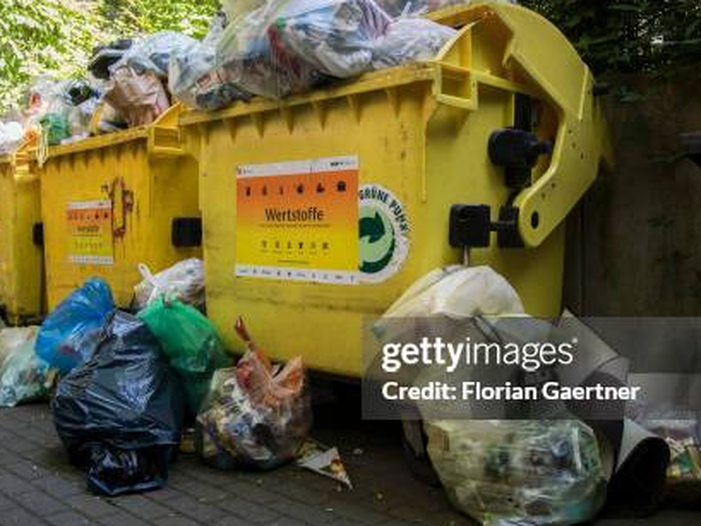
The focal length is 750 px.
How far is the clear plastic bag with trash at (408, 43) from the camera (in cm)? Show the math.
Opposite edges: (373, 46), (456, 32)
Real span: about 35.4 cm
Apparent span = sqrt((456 - 373)^2 + (46 - 32)^2) = 84 px
Depth = focal length * real span / apparent span = 750 * 35.4 / 84 = 316.1 cm
